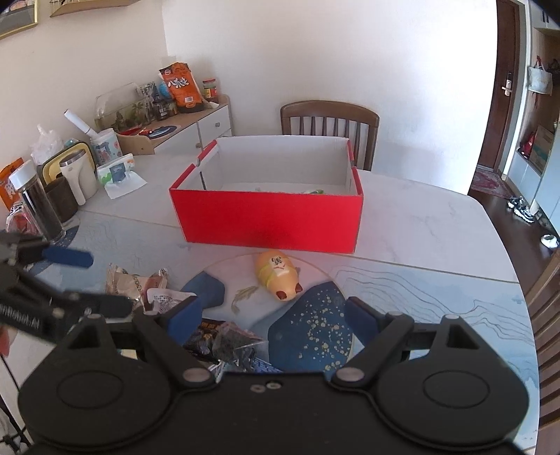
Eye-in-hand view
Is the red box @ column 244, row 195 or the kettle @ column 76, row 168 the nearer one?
red box
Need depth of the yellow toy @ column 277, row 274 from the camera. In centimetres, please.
31.3
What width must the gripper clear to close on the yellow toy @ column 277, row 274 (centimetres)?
4.6
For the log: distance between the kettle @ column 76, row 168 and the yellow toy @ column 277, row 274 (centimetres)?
60.5
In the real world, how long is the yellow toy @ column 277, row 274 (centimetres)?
7.2
